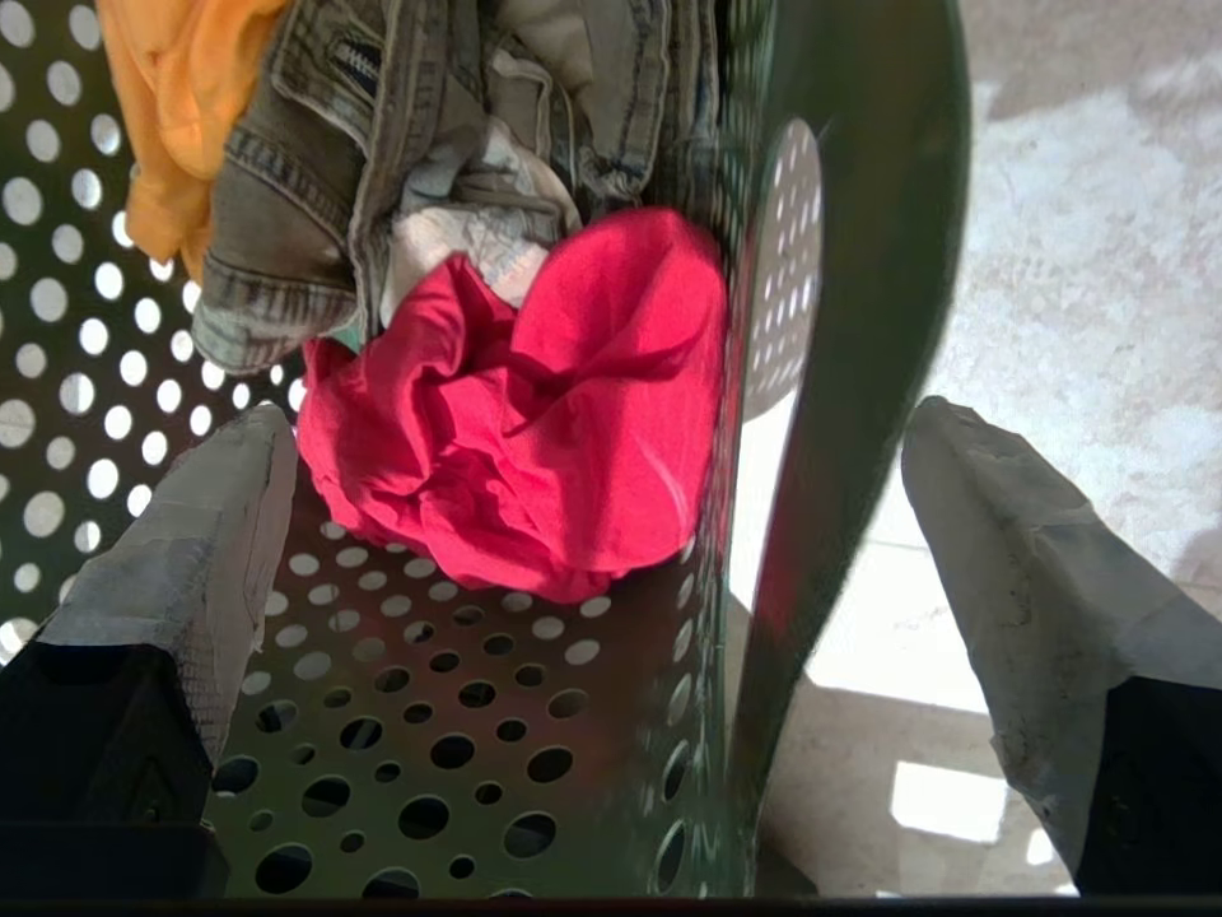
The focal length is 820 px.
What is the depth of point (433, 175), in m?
0.341
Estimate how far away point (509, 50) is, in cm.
35.2
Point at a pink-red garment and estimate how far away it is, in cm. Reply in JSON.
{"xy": [504, 437], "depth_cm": 32.9}
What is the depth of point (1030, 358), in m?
0.409
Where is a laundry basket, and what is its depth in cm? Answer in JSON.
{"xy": [486, 749], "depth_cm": 31.1}
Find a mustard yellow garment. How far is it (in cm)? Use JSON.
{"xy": [181, 42], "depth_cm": 30.4}
